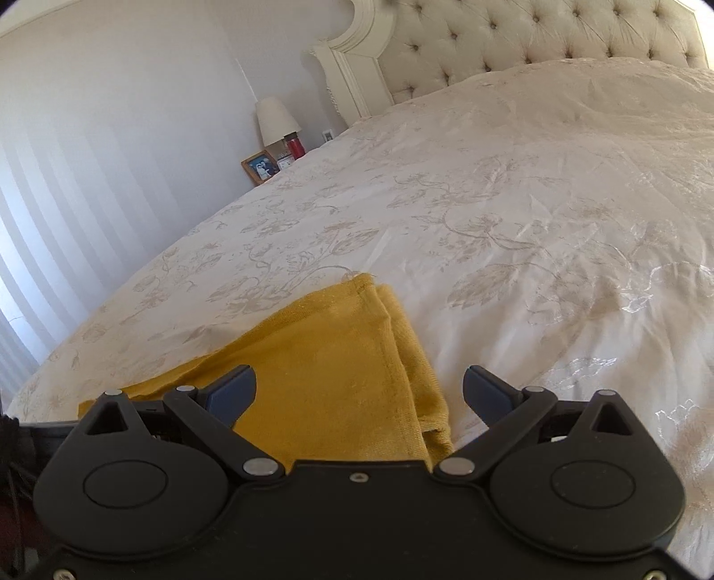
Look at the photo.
* **depth of the headboard at (x=535, y=31):** 72.7 centimetres
* **Distance (the headboard at (x=535, y=31), point (x=258, y=110)):** 130.0 centimetres
* **distance camera to point (x=586, y=259):** 22.5 centimetres
* **line length point (x=222, y=105) to point (x=263, y=103):** 24.4 centimetres
